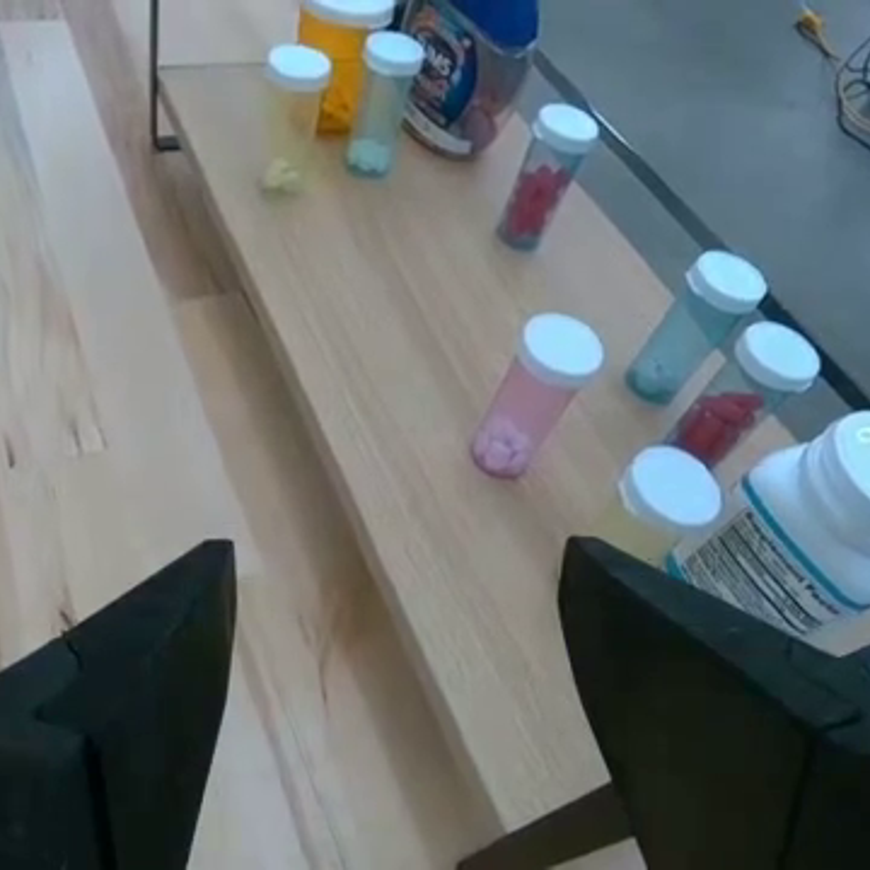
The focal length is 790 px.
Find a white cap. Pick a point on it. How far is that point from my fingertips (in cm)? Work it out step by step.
Where the fingertips would meet: at (406, 574), depth ≈ 10.9 cm
White cap: at (564, 349), depth ≈ 24.6 cm
Forward = object depth − fingertip depth = 24.6 − 10.9 = 13.7 cm
Right of the fingertips ≈ 6.3 cm
Down from the fingertips ≈ -4.7 cm
Straight-line distance = √(forward² + right² + down²) = √(13.7² + 6.3² + (-4.7)²) = 15.8 cm
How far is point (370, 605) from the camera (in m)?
0.300
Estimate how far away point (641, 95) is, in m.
2.504
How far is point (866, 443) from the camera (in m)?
0.211
